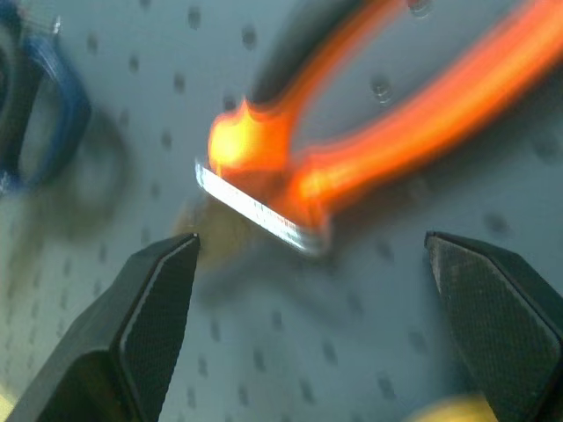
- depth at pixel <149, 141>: 5.2 inches.
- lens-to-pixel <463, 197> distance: 3.9 inches.
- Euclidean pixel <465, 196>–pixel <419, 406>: 2.9 inches.
